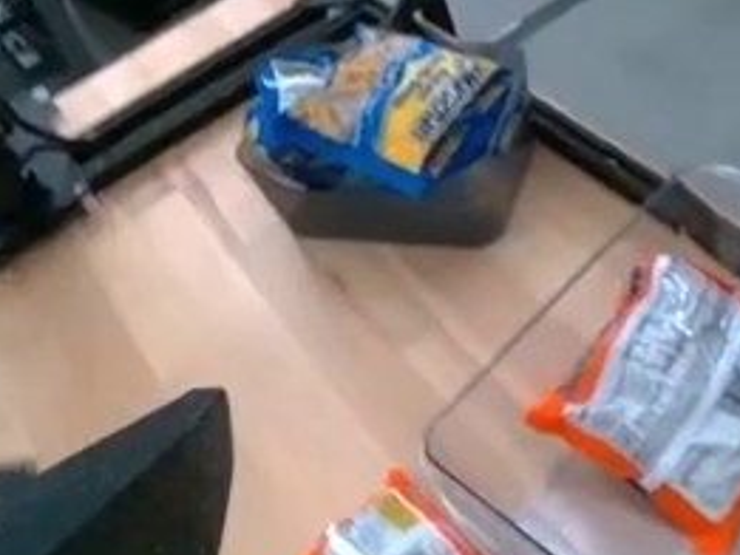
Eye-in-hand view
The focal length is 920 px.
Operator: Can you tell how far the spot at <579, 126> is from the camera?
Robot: 0.682m
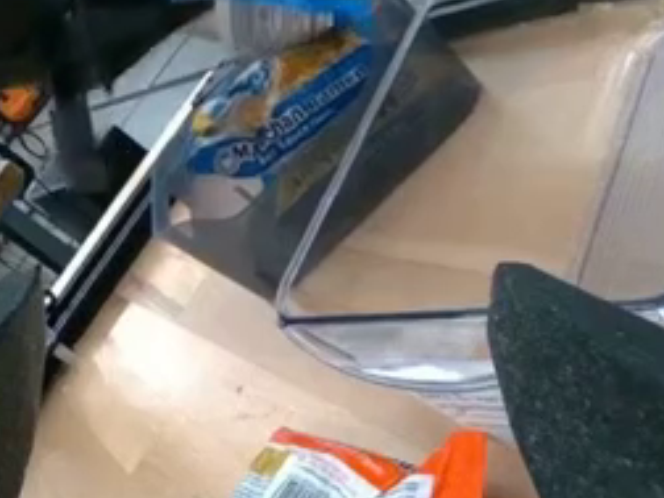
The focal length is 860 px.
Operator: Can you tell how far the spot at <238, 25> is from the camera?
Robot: 0.472m
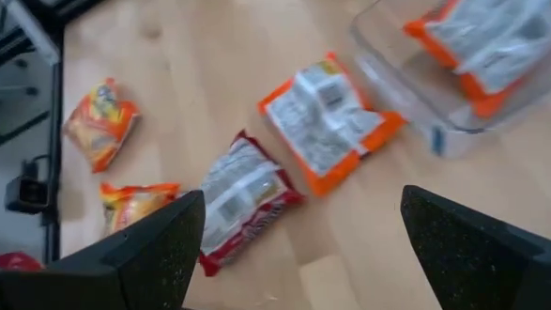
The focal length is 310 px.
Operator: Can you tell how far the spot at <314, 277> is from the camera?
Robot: 0.308m
